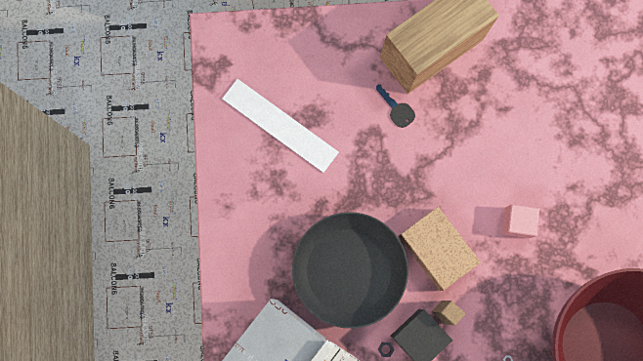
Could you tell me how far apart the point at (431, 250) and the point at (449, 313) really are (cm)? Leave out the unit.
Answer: 8.1
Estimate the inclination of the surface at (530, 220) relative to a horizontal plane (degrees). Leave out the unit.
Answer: 0
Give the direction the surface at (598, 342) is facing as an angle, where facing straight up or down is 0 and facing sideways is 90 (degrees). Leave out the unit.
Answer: 0
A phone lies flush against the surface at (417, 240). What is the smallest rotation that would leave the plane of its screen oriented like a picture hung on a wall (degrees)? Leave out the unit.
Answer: 90
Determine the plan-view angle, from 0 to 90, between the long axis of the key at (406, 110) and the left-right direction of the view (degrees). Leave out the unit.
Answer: 51
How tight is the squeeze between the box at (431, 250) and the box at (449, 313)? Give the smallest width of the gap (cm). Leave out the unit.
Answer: 1.1
